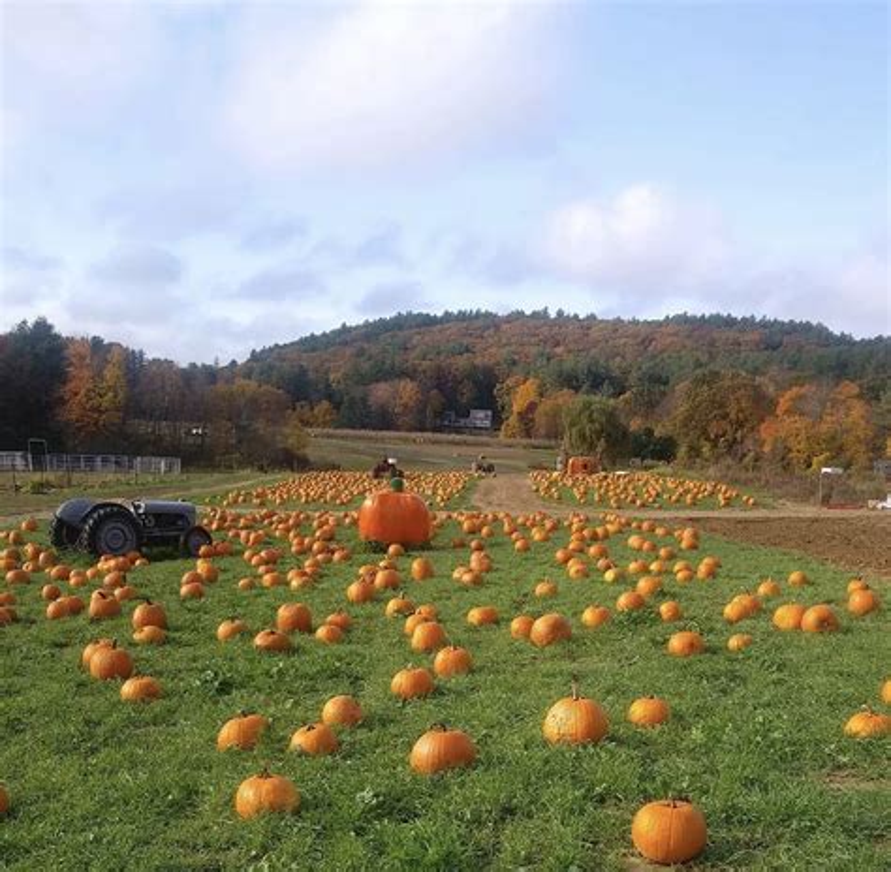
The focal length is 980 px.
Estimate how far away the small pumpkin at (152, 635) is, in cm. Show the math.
Edge pixels: (133, 634), (167, 634)
True size ≈ 35.9 cm
Size in the image = 167 - 133 = 34 px
Distance = focal length * true size / size in the image = 980 * 35.9 / 34 = 1034.8 cm
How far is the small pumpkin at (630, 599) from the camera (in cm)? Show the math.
Edge pixels: (616, 601), (645, 601)
True size ≈ 34.5 cm
Size in the image = 645 - 616 = 29 px
Distance = focal length * true size / size in the image = 980 * 34.5 / 29 = 1165.9 cm
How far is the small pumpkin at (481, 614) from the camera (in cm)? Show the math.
Edge pixels: (466, 617), (499, 614)
True size ≈ 36.4 cm
Size in the image = sqrt((499 - 466)^2 + (617 - 614)^2) = 33 px
Distance = focal length * true size / size in the image = 980 * 36.4 / 33 = 1081.0 cm
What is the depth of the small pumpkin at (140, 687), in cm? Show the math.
Edge pixels: (119, 692), (160, 686)
True size ≈ 34.1 cm
Size in the image = sqrt((160 - 119)^2 + (692 - 686)^2) = 41 px
Distance = focal length * true size / size in the image = 980 * 34.1 / 41 = 815.1 cm
